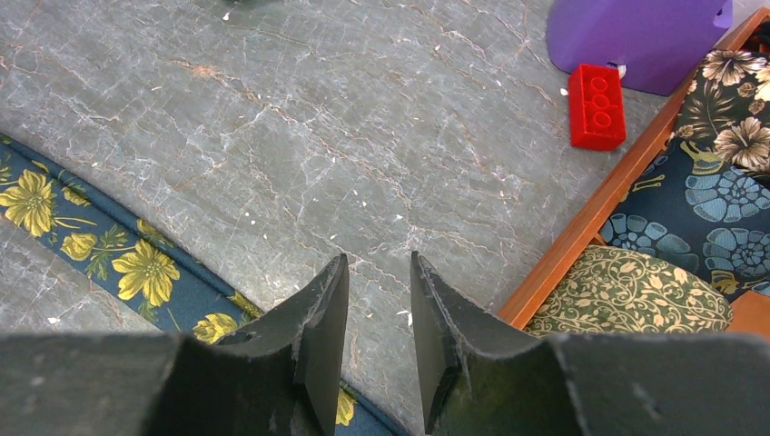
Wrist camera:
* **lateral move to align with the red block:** 16.3 cm to the right
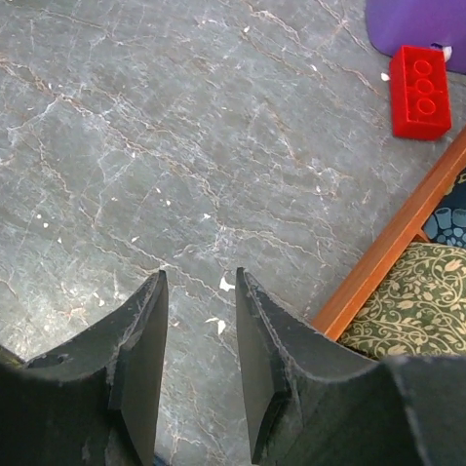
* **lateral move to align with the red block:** 14.7 cm to the right
